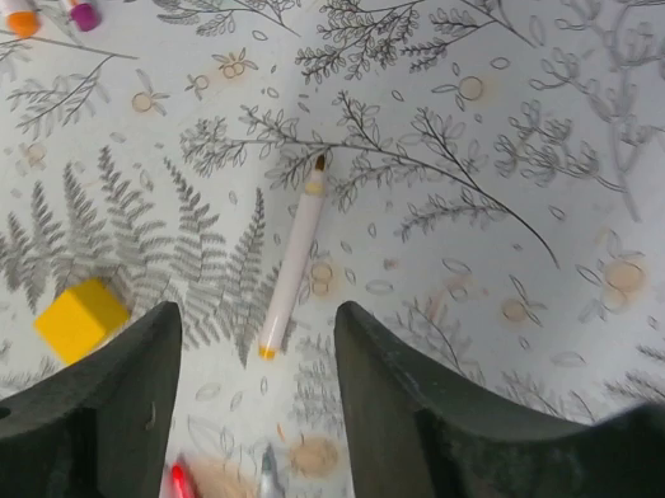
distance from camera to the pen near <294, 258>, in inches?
9.0 inches

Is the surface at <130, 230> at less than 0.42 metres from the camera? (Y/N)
Y

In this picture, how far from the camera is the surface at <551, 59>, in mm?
219 millimetres

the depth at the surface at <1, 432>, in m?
0.057 metres

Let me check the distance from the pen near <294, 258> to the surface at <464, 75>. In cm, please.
9.8 centimetres

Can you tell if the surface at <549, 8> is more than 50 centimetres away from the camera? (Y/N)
N

